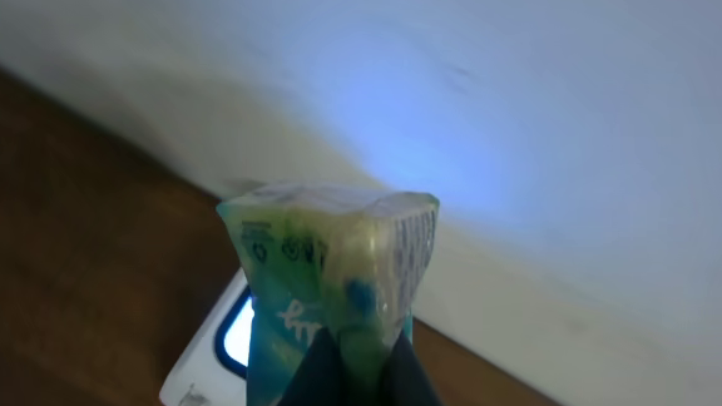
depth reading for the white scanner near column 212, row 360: 20.7 cm
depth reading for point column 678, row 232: 20.5 cm
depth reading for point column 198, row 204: 31.4 cm
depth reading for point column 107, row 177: 29.5 cm
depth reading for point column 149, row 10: 21.7 cm
